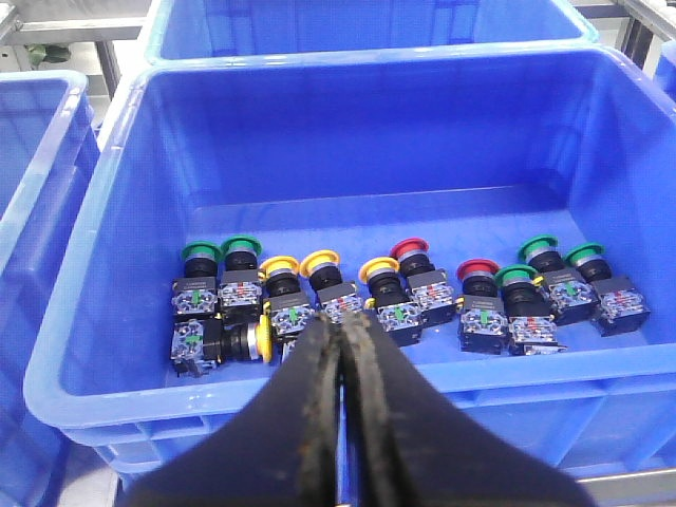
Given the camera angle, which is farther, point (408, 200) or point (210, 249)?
point (408, 200)

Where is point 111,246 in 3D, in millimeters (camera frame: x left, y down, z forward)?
(143, 10, 328)

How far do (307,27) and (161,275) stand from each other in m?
0.478

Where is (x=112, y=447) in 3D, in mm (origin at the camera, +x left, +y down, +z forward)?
(112, 108, 259)

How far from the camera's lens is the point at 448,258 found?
1.659 feet

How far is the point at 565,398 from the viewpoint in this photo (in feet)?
0.858

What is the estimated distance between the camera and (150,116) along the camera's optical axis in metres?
0.436

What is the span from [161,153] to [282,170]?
123mm

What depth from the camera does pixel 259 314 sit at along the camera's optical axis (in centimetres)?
43.6

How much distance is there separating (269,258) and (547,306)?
0.256m

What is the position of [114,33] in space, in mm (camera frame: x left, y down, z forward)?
(447, -392, 1042)

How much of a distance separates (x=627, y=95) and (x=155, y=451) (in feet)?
1.441

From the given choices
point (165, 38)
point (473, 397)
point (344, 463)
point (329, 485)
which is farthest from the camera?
point (165, 38)

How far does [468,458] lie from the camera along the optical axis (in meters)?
0.066

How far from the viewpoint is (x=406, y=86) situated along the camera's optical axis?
1.560 feet

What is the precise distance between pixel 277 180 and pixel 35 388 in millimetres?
335

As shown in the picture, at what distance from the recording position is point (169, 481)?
2.37 inches

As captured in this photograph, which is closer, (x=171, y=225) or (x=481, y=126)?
(x=171, y=225)

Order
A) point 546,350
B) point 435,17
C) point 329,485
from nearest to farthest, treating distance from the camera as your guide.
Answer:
point 329,485 < point 546,350 < point 435,17

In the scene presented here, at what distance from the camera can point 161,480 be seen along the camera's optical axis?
6.1 cm

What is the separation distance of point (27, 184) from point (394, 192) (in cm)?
34.8

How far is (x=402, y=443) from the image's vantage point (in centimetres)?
6.9

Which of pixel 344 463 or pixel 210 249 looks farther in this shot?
pixel 210 249
